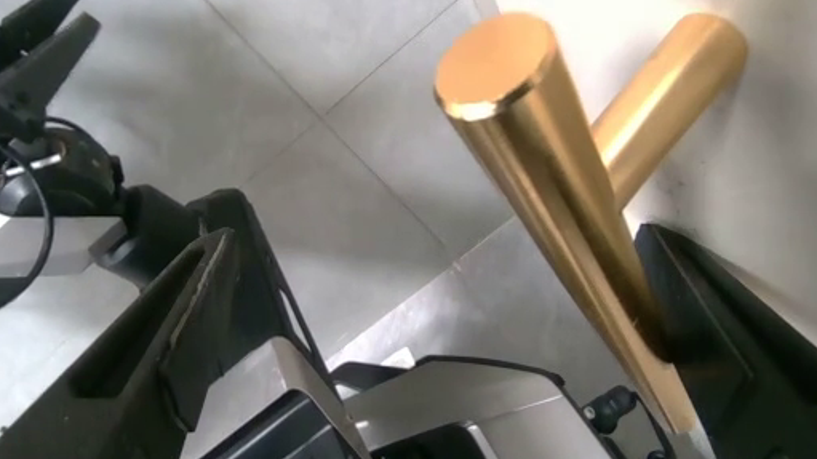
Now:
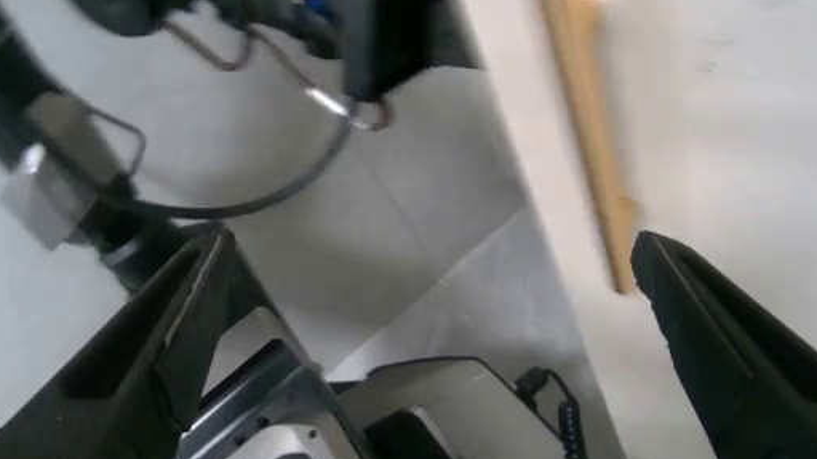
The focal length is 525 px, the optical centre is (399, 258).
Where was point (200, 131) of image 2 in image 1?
[166, 147]
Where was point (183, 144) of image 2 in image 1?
[148, 162]
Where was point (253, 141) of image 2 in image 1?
[232, 152]
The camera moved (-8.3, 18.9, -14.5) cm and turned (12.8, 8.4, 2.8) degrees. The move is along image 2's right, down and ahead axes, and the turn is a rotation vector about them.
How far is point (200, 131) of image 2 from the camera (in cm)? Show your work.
In image 1: (166, 147)
Lens distortion: small
Corrected for the turn = (166, 147) rotated by (-12.8, -8.4, -2.8) degrees = (70, 276)
Disparity in y = 276 - 131 = 145 px
Pixels from centre = 276 - 258 = 18 px
Depth = (focal length × move down - pixels from centre × move ahead) / disparity = (525 × 18.9 - 18 × (-14.5)) / 145 = (9922.5 - (-261)) / 145 = 10183.5 / 145 = 70.2 cm
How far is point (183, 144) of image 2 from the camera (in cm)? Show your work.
In image 1: (148, 162)
Lens distortion: small
Corrected for the turn = (148, 162) rotated by (-12.8, -8.4, -2.8) degrees = (48, 293)
Disparity in y = 293 - 144 = 149 px
Pixels from centre = 293 - 258 = 35 px
Depth = (focal length × move down - pixels from centre × move ahead) / disparity = (525 × 18.9 - 35 × (-14.5)) / 149 = (9922.5 - (-507.5)) / 149 = 10430 / 149 = 70.0 cm
